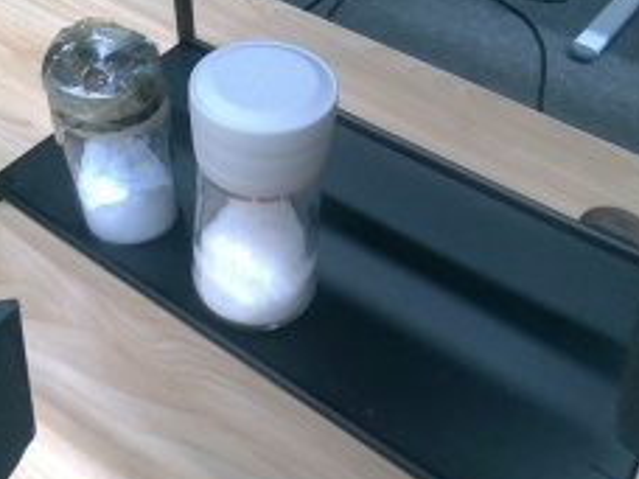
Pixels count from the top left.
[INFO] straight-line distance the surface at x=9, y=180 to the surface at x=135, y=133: 13.4 centimetres.
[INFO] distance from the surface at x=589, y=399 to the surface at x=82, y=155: 28.4 centimetres.
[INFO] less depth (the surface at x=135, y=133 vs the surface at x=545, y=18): The surface at x=135, y=133.
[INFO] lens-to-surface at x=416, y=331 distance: 33.7 centimetres.
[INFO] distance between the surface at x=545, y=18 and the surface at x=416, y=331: 187.8 centimetres.
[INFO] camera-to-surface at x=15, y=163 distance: 38.3 centimetres.
